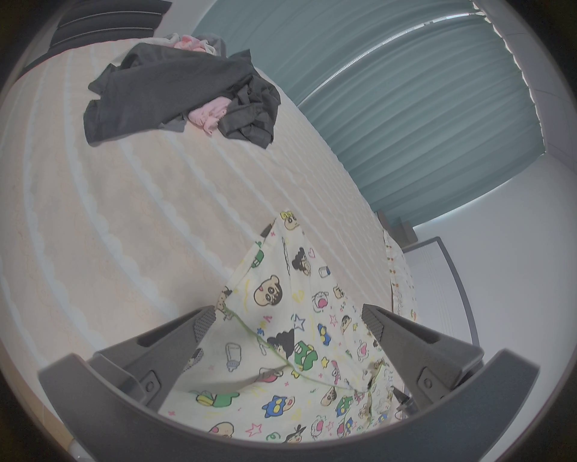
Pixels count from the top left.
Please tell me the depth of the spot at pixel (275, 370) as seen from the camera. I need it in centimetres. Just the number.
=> 16.5
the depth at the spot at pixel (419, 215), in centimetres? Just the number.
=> 132.6
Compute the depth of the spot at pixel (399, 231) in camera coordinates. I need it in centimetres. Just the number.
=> 138.4
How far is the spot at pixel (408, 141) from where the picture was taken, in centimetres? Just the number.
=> 98.4
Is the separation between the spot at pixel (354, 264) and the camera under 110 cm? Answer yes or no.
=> yes
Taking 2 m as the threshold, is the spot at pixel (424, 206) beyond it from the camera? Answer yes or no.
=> no
